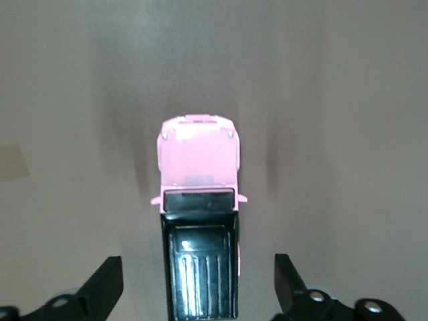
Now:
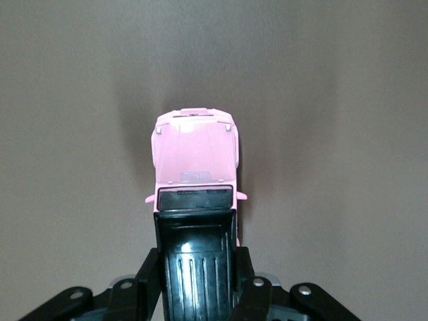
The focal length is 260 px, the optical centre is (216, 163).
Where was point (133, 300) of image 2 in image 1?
on the gripper
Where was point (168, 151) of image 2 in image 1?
moved
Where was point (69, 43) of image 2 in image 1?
out of view
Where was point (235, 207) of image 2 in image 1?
moved
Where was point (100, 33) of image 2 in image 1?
out of view
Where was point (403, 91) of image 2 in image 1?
out of view
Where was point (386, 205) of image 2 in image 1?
out of view
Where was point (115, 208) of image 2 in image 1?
out of view
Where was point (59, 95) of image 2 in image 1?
out of view
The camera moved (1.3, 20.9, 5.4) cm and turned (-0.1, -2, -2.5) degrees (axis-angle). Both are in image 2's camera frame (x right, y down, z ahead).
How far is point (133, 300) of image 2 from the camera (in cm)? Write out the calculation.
Same point in image 1: it moves with the camera, so can't triangulate
Depth by eye ~ 10.1 cm
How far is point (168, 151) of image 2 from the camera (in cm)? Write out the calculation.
Same point in image 1: it moved, so can't triangulate
Depth by eye ~ 14.2 cm
